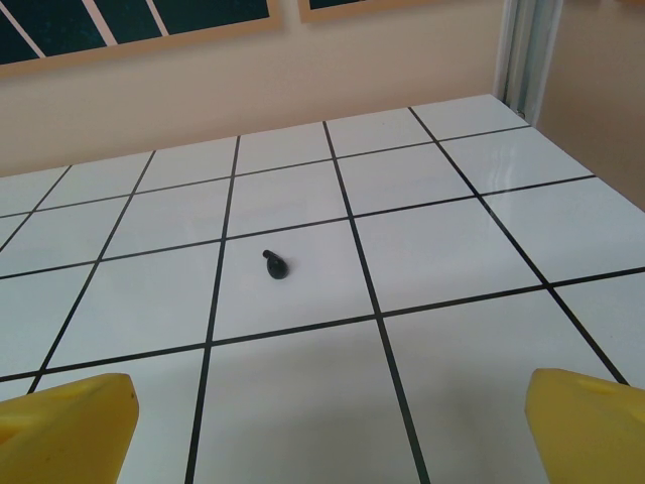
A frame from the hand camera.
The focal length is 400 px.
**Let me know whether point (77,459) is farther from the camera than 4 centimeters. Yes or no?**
yes

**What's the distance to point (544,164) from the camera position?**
32.9 centimeters

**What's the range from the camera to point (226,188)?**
36.9 centimeters

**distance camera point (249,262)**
28.2 centimeters

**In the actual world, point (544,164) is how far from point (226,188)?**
27.7 centimeters

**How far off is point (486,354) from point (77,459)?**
18.2 centimeters

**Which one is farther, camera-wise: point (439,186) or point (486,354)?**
point (439,186)

